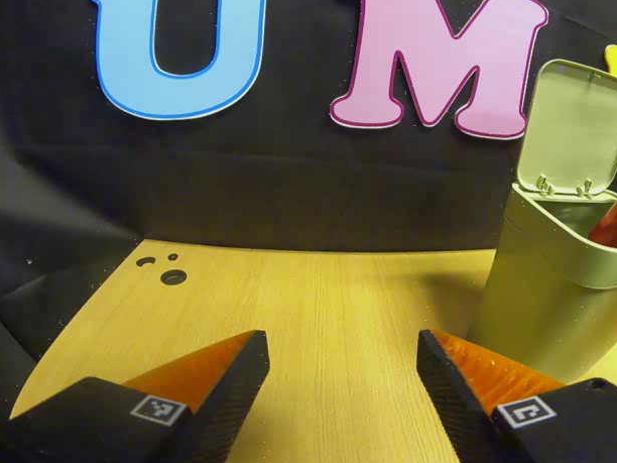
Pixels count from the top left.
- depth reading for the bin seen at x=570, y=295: 222 mm.
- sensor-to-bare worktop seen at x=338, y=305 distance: 531 mm.
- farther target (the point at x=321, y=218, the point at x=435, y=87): The point at x=321, y=218.
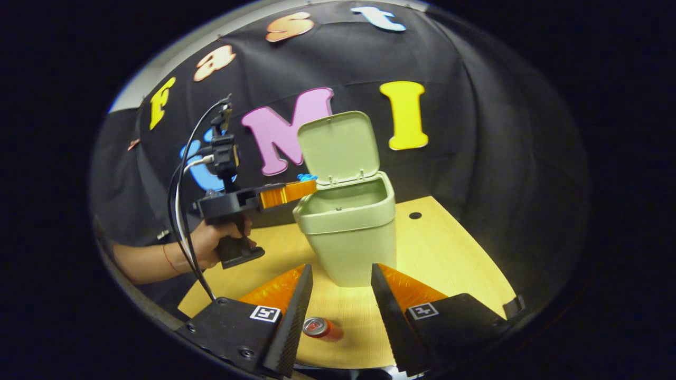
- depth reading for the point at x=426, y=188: 690 mm.
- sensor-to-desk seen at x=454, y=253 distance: 375 mm.
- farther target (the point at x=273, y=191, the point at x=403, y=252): The point at x=403, y=252.
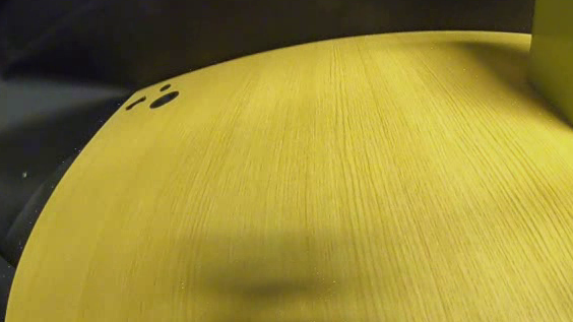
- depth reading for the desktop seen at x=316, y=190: 236 mm.
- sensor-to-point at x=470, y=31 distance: 496 mm.
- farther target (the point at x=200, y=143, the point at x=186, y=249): The point at x=200, y=143.
